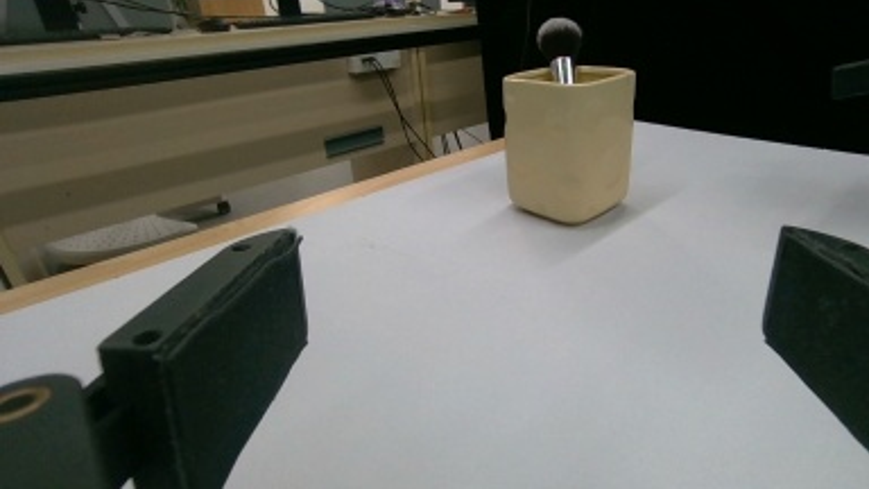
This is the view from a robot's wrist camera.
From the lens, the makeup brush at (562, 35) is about 400 mm away.
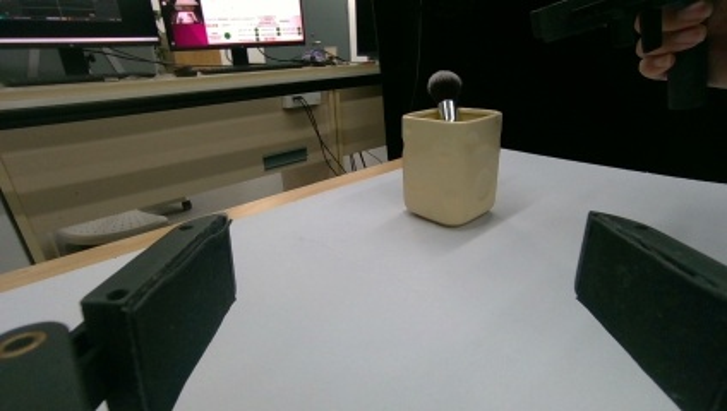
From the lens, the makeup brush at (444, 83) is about 405 mm away.
